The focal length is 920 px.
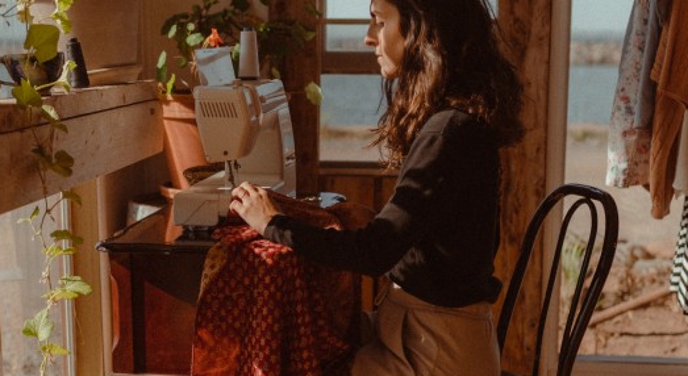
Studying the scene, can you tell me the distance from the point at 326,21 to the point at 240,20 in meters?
0.34

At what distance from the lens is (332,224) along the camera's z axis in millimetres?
1903

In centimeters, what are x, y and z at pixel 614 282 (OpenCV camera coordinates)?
(135, 47, 460)

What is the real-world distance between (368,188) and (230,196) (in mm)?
1155

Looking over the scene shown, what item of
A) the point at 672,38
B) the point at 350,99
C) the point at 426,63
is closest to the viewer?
the point at 426,63

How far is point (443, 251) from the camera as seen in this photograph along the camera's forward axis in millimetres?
1742

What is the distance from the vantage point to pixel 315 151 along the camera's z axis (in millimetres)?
3098

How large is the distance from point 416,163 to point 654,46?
58.6 inches

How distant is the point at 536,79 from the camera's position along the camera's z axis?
10.1 feet

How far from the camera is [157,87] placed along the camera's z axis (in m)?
2.63

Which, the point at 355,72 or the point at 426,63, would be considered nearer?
the point at 426,63

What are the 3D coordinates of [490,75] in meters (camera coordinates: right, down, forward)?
(0.28, -0.22, 1.79)

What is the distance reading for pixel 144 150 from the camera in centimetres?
252

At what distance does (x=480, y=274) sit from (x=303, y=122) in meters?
1.42

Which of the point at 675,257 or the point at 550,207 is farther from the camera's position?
the point at 675,257

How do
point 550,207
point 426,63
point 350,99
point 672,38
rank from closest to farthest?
point 426,63 < point 550,207 < point 672,38 < point 350,99

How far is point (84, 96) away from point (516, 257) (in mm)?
1675

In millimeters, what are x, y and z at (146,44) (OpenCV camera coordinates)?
(-642, -469, 2963)

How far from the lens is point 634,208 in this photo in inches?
207

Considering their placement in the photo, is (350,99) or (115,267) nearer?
(115,267)

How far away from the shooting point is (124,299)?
1.99m

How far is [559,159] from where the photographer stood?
10.2 feet

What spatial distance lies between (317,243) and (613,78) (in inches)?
76.5
